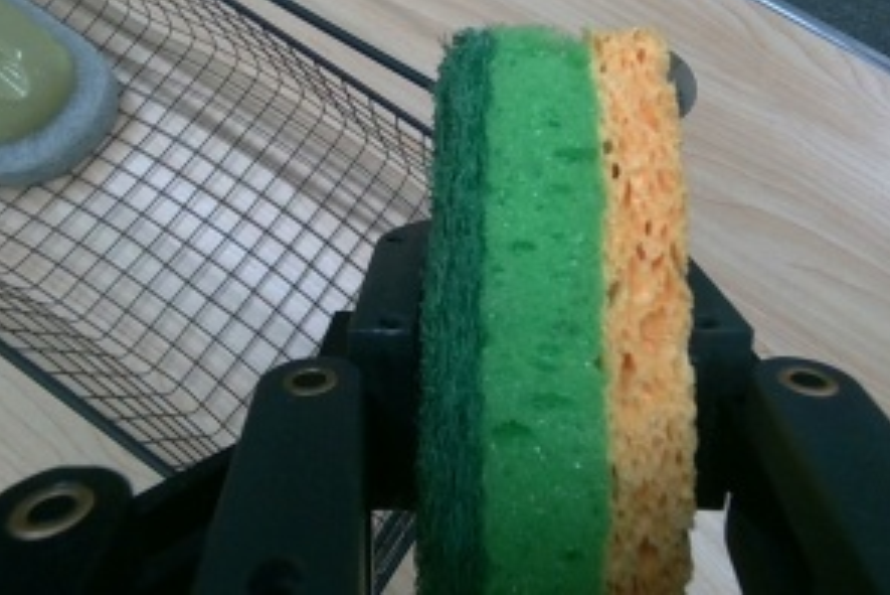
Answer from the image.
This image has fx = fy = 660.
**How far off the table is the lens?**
Roughly 29.3 cm

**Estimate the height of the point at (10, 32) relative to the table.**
Roughly 3.9 cm

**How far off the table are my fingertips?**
Roughly 18.6 cm

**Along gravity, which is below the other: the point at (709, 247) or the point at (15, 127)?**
The point at (709, 247)

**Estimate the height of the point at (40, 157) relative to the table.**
Roughly 1.9 cm

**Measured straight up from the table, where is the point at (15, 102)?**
Roughly 3.6 cm

